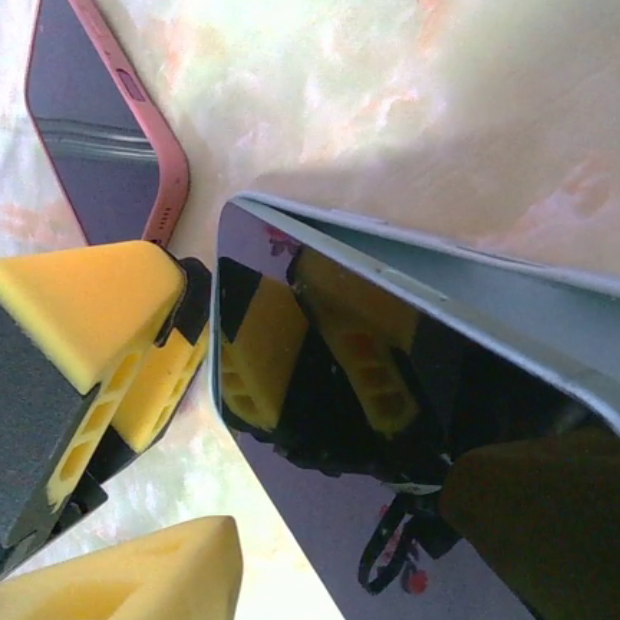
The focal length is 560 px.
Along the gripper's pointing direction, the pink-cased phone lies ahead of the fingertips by 13.3 centimetres.
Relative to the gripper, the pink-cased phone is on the left.
